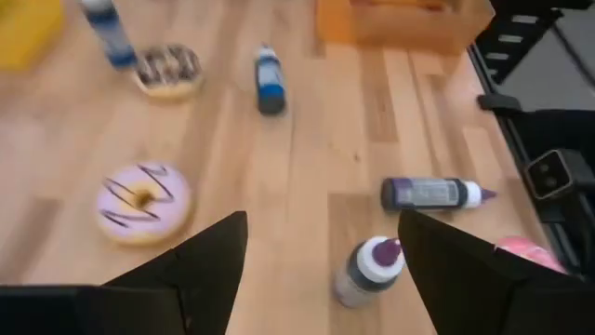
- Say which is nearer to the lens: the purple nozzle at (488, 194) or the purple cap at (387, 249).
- The purple cap
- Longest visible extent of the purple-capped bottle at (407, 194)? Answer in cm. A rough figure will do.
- 12 centimeters
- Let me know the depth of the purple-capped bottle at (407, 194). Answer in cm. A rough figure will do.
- 29 centimeters
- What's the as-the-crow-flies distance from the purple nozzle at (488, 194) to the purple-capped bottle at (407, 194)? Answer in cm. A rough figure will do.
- 10 centimeters
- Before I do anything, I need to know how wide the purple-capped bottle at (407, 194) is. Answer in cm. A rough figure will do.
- 3 centimeters
